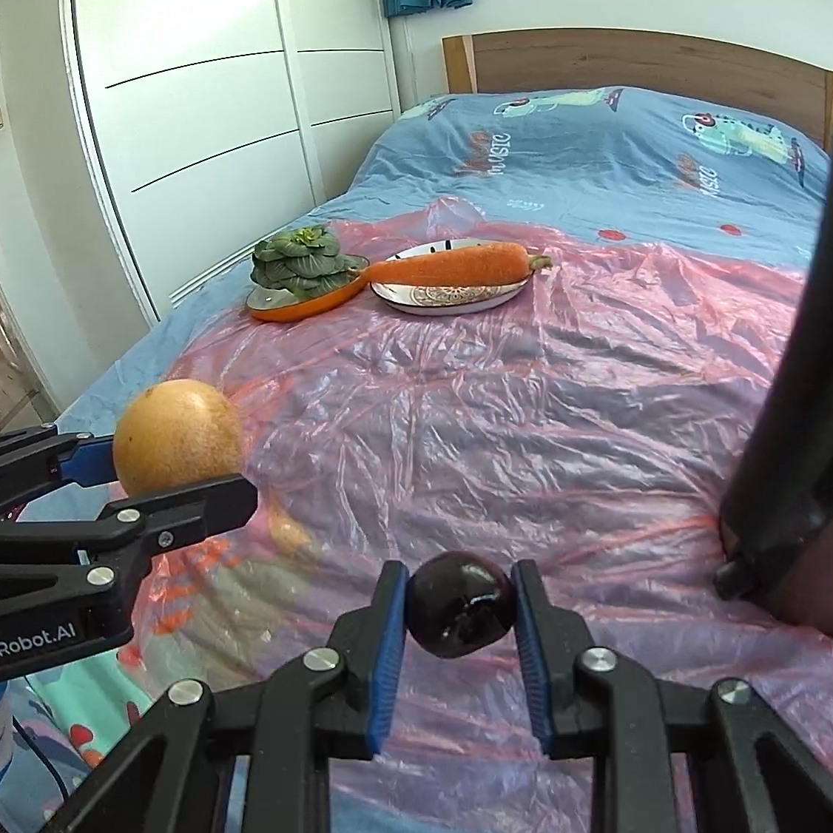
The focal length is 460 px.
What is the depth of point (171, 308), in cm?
94.8
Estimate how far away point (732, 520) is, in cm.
14.3
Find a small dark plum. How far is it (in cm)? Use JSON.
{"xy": [461, 601], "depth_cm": 10.4}
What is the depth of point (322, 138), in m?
1.227
